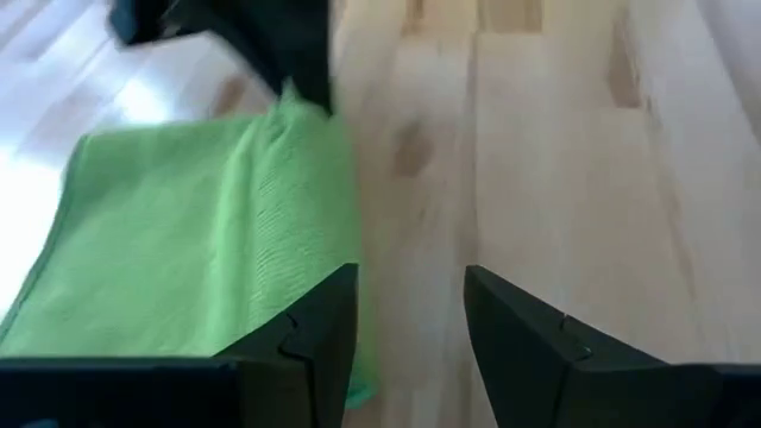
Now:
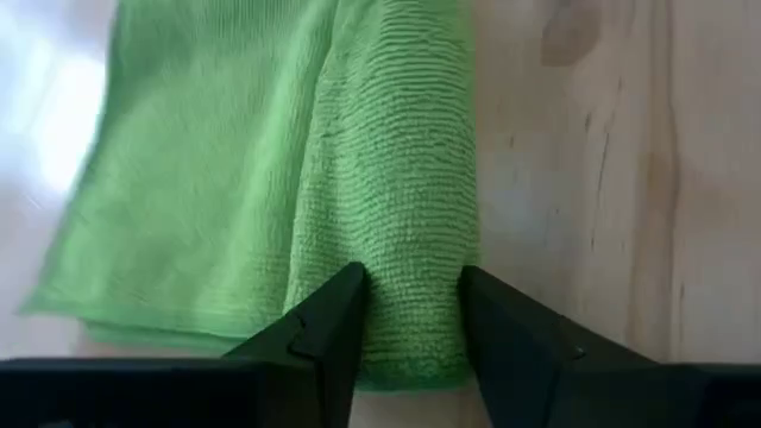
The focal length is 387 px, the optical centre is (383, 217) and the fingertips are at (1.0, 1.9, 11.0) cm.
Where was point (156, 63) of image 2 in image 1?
[105, 190]
